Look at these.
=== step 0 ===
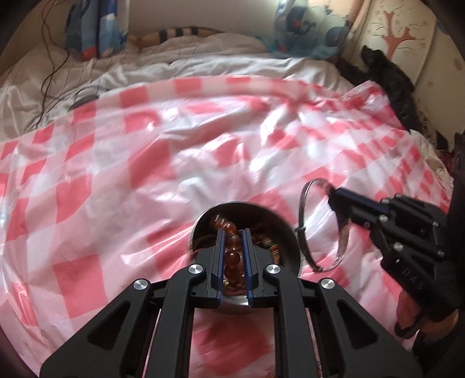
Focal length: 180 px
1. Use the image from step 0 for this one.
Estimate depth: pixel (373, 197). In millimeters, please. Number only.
236
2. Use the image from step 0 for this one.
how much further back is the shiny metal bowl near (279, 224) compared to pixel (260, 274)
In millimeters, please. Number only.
87
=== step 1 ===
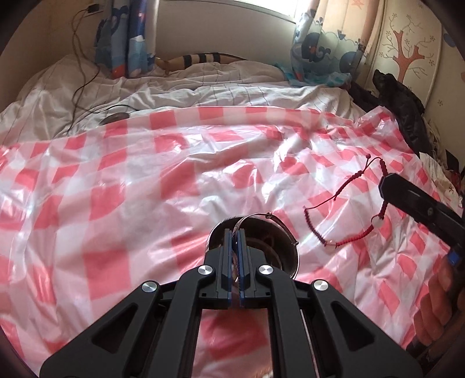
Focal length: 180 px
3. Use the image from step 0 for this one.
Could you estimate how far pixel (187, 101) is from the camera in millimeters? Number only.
304
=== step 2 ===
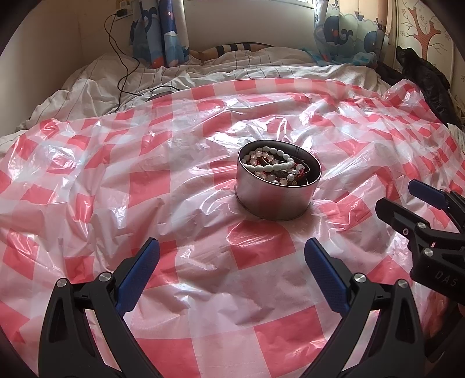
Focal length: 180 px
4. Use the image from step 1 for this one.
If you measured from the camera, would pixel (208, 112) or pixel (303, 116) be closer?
pixel (208, 112)
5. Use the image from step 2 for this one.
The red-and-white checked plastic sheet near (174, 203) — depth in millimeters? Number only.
191
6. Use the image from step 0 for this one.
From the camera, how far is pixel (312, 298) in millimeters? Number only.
63
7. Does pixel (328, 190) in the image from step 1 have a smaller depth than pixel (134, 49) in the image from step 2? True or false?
True.
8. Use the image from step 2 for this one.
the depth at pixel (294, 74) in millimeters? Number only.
519
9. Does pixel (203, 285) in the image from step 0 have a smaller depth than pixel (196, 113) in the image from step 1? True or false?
True.
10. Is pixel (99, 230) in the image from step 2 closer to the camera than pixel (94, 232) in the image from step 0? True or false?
False.
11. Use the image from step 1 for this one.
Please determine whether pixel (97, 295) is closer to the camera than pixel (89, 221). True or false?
True.
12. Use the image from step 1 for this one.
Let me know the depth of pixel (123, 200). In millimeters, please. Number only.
200
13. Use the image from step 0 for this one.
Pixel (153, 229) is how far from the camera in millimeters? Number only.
163
